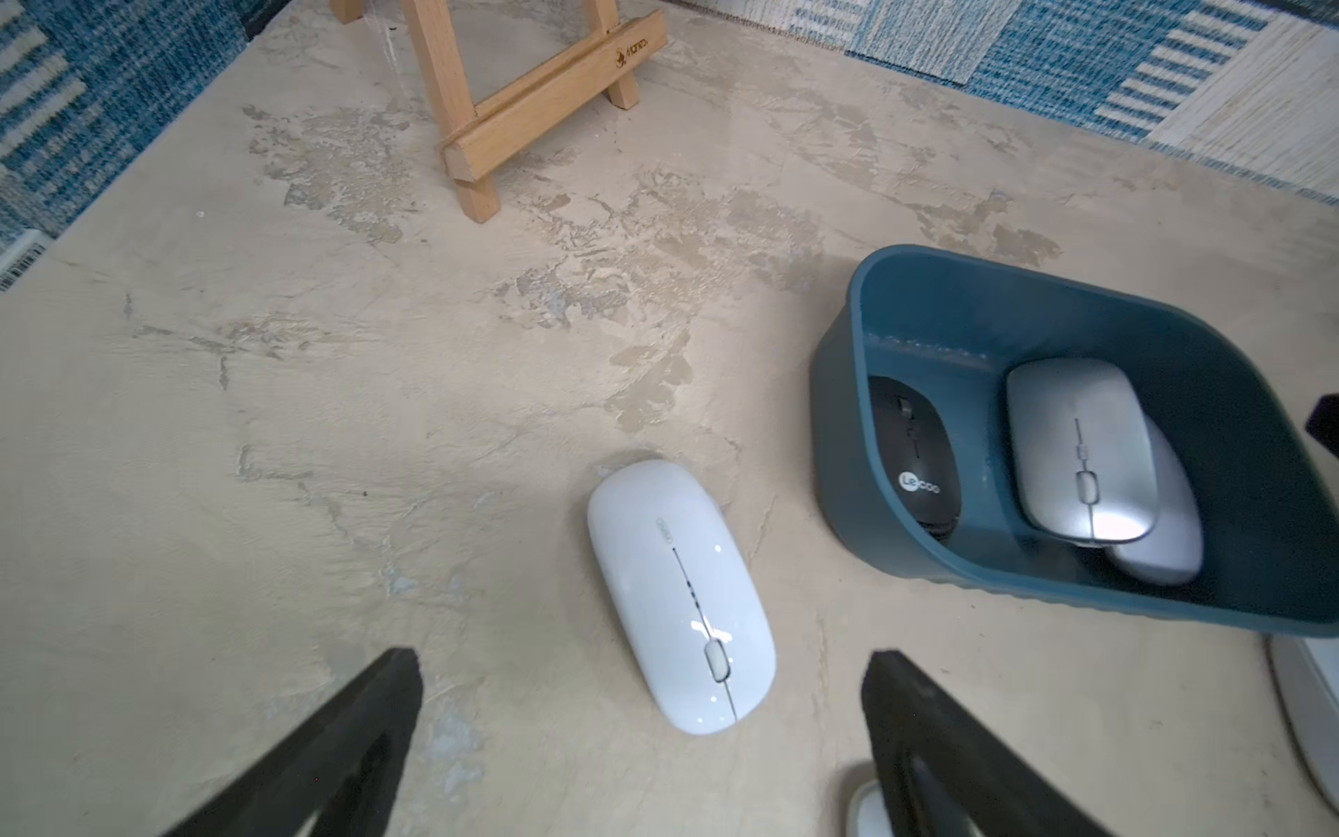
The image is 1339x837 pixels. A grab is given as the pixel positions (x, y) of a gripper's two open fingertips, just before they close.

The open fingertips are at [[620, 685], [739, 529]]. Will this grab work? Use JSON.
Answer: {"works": true}

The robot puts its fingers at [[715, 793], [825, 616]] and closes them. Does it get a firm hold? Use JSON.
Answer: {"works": false, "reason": "slips"}

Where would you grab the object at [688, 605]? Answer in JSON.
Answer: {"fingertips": [[593, 628], [747, 549]]}

